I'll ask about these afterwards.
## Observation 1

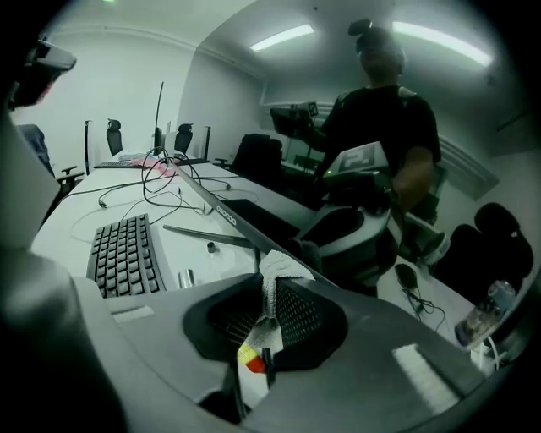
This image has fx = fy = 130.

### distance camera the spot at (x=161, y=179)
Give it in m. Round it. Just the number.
0.46

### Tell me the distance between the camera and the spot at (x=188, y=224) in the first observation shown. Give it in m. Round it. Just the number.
0.28

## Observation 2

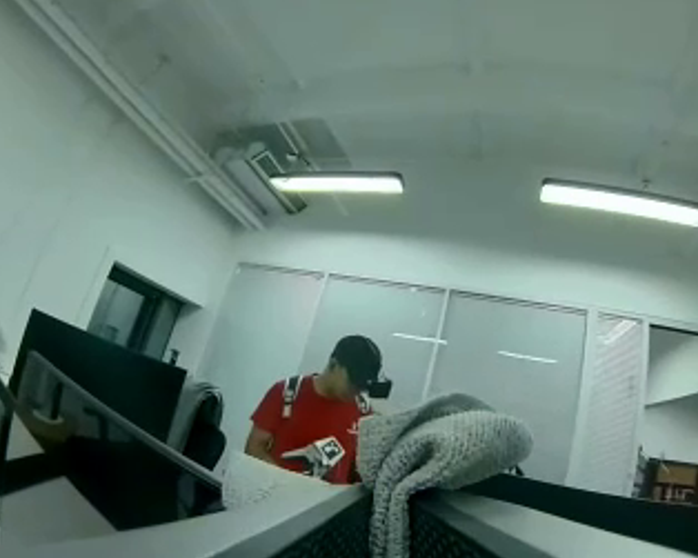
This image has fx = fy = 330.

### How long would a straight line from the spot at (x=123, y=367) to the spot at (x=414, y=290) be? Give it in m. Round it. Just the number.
2.35

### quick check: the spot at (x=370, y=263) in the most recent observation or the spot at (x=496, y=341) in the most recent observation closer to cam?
spot at (x=496, y=341) in the most recent observation

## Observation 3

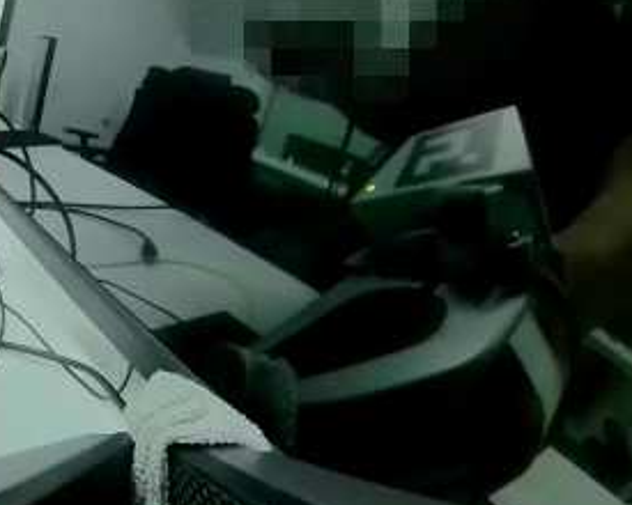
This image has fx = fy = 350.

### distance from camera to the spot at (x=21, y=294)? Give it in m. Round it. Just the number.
0.23

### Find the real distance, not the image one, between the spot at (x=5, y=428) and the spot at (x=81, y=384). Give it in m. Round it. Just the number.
0.07

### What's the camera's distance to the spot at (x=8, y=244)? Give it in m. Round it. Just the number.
0.28

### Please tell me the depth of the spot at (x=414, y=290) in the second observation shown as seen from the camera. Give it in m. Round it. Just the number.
2.83

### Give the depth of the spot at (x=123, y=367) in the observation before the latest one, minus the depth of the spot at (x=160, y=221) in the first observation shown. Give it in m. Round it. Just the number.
0.52

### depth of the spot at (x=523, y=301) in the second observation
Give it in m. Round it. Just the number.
2.45

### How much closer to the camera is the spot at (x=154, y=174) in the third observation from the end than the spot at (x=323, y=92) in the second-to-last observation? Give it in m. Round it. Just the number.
2.21

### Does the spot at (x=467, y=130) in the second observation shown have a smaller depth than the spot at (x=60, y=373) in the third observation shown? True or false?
False

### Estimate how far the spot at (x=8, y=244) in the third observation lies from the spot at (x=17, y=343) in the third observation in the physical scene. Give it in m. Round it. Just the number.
0.17

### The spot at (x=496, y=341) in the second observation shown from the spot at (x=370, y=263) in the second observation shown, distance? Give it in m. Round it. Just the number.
1.34

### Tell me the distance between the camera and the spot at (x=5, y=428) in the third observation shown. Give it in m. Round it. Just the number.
0.13

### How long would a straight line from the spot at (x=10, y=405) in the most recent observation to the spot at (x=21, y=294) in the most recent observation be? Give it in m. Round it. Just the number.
0.13

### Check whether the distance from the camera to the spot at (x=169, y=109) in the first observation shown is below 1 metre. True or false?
False

